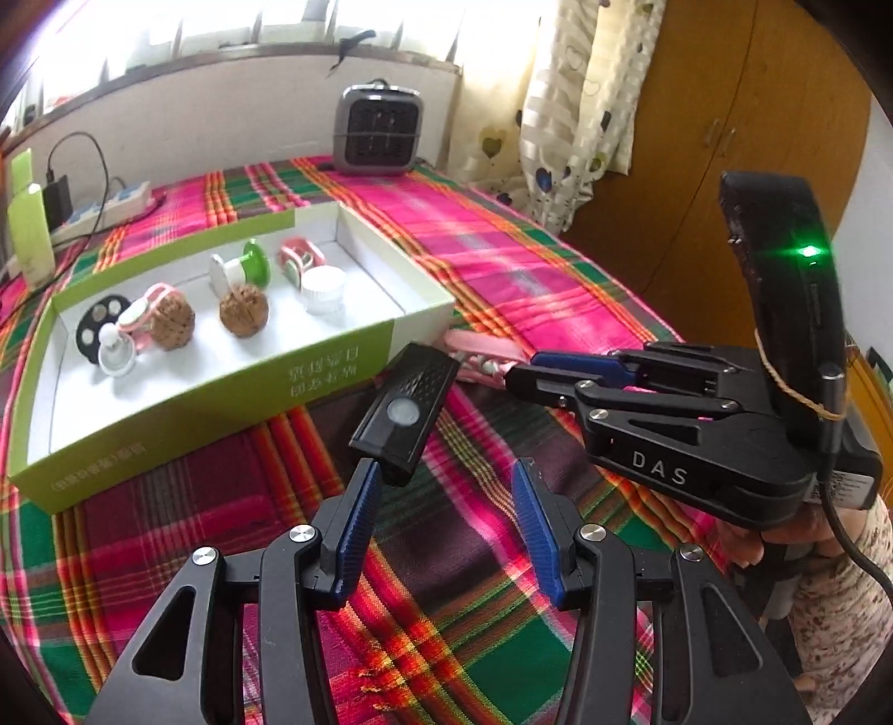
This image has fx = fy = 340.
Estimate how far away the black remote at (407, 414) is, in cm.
13.8
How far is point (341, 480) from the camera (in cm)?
13.2
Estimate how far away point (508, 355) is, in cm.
16.9
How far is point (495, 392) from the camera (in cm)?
18.2
